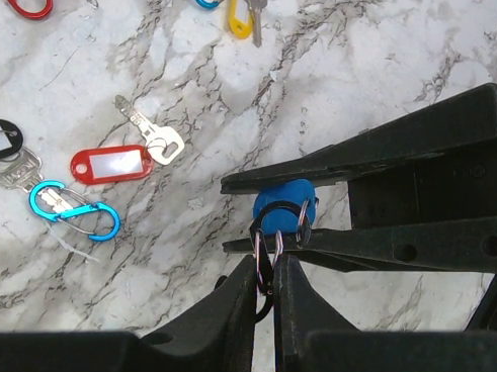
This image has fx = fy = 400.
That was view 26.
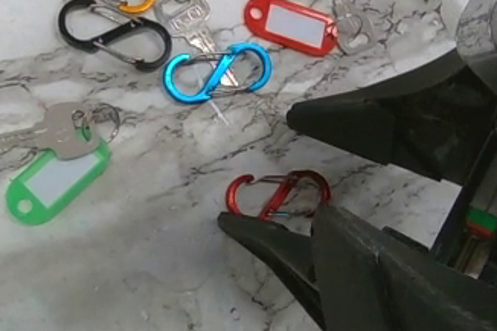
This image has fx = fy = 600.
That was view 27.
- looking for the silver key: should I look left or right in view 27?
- Left.
